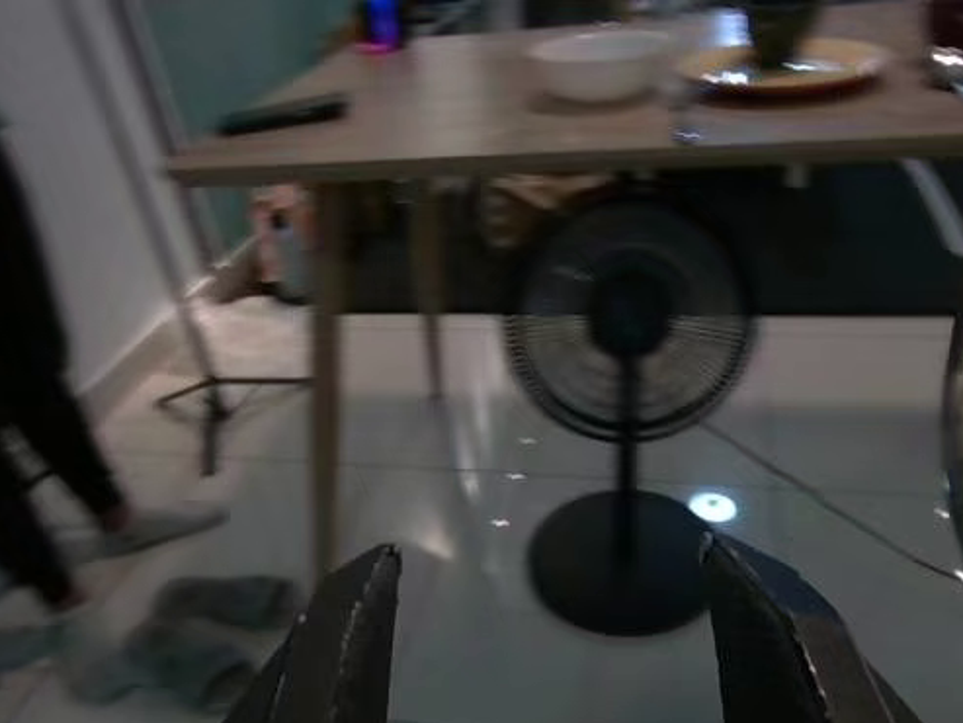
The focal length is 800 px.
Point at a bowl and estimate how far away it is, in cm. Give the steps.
Position in the image: (618, 63)
Edges: (537, 72), (666, 61)
Size in the image = sqrt((666 - 537)**2 + (72 - 61)**2) = 129 px
Actual size ~ 13.7 cm
Depth = focal length * actual size / size in the image = 800 * 13.7 / 129 = 85.0 cm
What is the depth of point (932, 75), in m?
0.787
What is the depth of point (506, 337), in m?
0.935
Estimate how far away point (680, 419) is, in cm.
92.7
